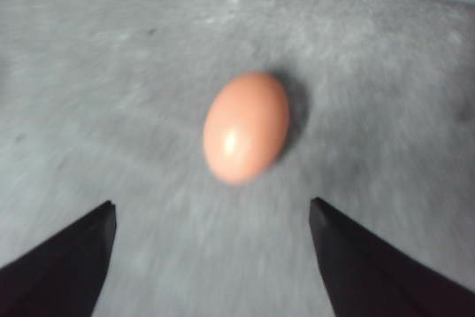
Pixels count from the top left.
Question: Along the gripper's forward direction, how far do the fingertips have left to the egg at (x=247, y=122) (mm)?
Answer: The egg at (x=247, y=122): 78 mm.

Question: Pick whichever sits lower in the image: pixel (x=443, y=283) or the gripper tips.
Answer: Pixel (x=443, y=283) is lower in the image.

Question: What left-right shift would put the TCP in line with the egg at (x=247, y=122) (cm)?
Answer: I'd say 1.6 cm to the right.

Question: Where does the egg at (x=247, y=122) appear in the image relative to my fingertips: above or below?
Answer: In the image, the egg at (x=247, y=122) is above the fingertips.

